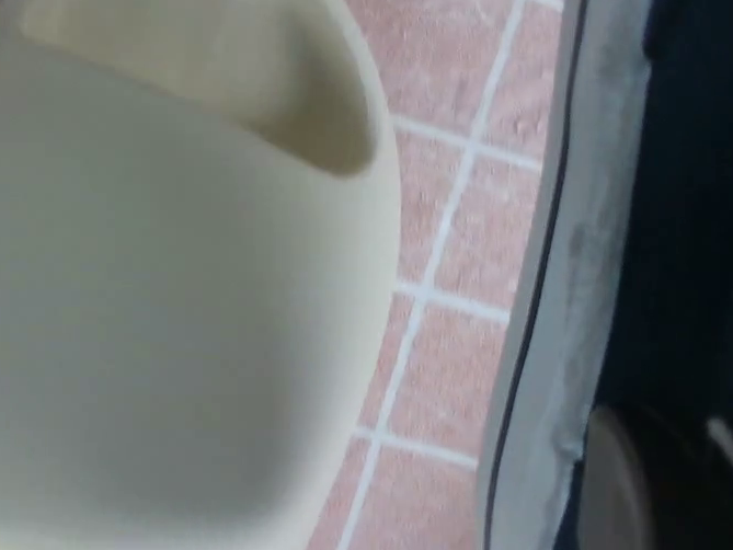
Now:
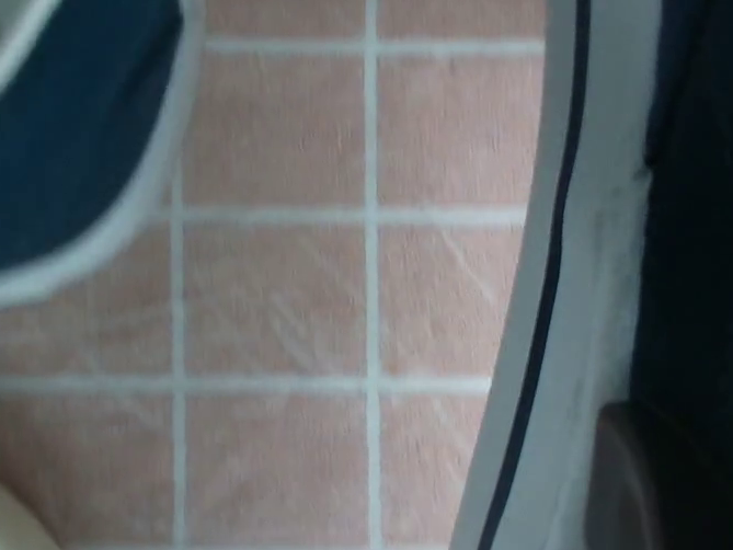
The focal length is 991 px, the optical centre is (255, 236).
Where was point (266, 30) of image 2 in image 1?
out of view
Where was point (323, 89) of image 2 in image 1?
out of view
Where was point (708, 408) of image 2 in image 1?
on the gripper
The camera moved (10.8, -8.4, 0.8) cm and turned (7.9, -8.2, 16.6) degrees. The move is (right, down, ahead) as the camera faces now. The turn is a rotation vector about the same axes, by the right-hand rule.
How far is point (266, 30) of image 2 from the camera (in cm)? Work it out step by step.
Match in image 1: out of view, so can't triangulate
Depth ≈ 24.9 cm
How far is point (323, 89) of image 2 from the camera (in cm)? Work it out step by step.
Match in image 1: out of view, so can't triangulate
Depth ≈ 24.9 cm
